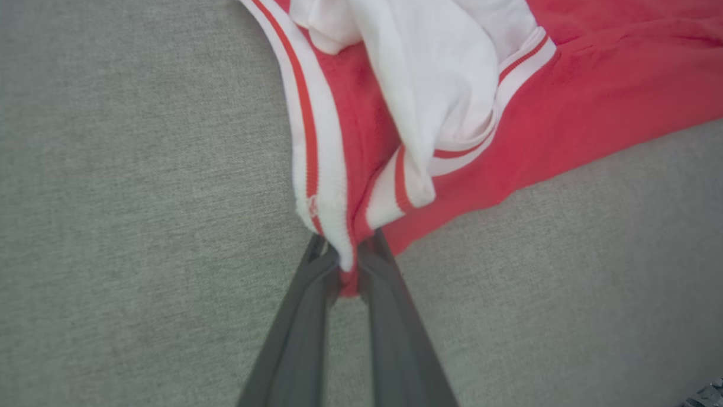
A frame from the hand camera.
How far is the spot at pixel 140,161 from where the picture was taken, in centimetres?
~13 centimetres
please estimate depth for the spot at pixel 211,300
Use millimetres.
~126 millimetres
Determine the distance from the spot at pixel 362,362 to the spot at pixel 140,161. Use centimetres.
~14 centimetres
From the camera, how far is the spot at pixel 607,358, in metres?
~0.16 metres
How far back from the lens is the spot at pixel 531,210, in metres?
~0.16 metres
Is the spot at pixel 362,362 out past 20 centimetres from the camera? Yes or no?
No
